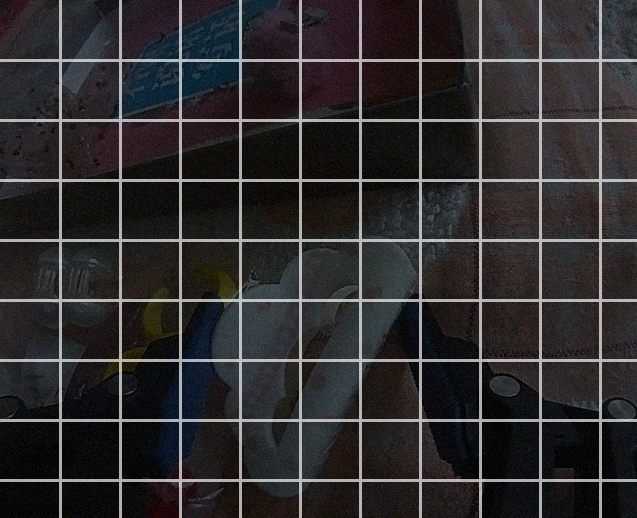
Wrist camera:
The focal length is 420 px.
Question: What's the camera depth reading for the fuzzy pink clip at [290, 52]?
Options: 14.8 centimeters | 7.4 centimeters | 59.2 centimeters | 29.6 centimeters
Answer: 14.8 centimeters

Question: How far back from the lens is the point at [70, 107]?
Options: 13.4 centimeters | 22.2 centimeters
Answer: 22.2 centimeters

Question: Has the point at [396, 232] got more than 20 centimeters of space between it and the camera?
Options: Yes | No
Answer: No

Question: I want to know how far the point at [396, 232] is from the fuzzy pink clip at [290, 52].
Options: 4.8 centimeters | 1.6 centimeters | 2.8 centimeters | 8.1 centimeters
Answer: 8.1 centimeters

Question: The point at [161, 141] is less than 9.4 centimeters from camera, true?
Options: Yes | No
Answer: No

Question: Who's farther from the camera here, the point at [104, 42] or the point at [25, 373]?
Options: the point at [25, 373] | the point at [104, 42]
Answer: the point at [104, 42]

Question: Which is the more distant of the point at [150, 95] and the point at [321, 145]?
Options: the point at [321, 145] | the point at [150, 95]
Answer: the point at [150, 95]

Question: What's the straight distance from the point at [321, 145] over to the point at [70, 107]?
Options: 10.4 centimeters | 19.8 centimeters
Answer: 19.8 centimeters

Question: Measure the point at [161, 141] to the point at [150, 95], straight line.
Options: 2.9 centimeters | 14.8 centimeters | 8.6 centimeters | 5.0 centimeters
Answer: 5.0 centimeters

